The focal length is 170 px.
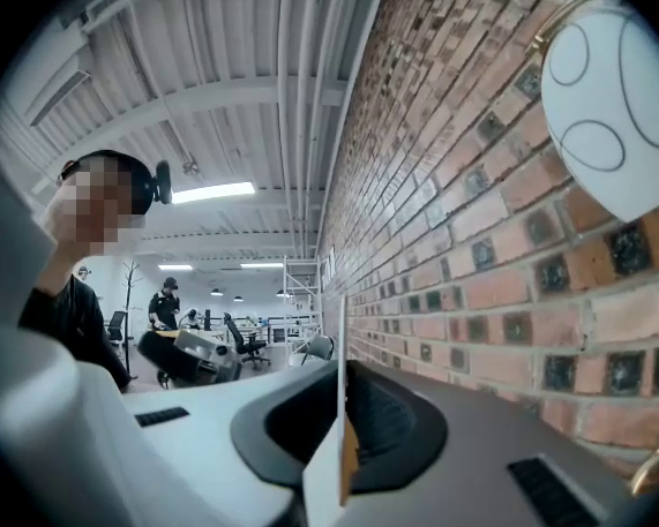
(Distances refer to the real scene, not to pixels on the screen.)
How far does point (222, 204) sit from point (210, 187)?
1.04 metres

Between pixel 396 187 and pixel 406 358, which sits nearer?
pixel 406 358

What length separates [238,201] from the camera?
2642 millimetres

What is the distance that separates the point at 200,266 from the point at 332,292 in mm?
4558

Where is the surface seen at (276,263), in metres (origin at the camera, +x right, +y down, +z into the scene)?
(-1.362, -0.004, 4.409)

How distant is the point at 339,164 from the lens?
136.7 cm

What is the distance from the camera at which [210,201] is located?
257.1cm

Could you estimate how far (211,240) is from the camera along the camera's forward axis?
387.5cm

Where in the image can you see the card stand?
[342,382]

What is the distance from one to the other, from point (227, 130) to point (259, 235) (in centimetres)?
263.5

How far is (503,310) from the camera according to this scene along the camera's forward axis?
179 mm

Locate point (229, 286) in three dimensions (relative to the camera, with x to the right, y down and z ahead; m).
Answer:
(-2.814, 0.624, 4.549)

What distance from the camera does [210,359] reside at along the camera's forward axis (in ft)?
0.64

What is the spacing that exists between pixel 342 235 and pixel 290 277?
177.4 centimetres

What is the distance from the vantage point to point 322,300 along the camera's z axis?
279.2 cm

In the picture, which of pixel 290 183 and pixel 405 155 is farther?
pixel 290 183

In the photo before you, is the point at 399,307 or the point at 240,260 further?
the point at 240,260

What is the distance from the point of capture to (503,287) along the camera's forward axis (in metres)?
0.18
